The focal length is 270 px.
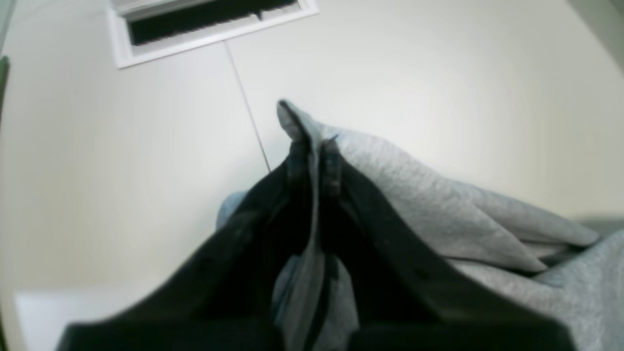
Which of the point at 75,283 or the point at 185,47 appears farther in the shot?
the point at 185,47

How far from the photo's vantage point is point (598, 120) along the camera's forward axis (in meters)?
0.285

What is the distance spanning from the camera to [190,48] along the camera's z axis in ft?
0.988

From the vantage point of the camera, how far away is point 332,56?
302 mm

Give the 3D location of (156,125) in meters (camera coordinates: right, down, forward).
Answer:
(-0.163, -0.053, 0.267)

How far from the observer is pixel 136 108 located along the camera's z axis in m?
0.273

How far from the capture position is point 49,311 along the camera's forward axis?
0.209 meters

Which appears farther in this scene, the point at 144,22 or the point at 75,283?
the point at 144,22

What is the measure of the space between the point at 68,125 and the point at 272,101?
20.7cm

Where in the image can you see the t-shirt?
(438, 204)

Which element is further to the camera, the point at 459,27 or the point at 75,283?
the point at 459,27

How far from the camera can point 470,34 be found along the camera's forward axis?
1.053 ft

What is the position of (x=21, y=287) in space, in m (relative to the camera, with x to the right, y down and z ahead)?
(-0.246, 0.091, 0.213)

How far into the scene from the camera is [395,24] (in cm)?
32.2

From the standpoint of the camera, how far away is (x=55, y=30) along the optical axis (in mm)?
307

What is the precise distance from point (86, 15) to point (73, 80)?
98 millimetres

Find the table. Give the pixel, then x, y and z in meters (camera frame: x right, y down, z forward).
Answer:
(146,171), at (-0.162, -0.007, 0.251)

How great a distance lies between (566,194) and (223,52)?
387mm

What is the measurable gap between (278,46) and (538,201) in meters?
0.316
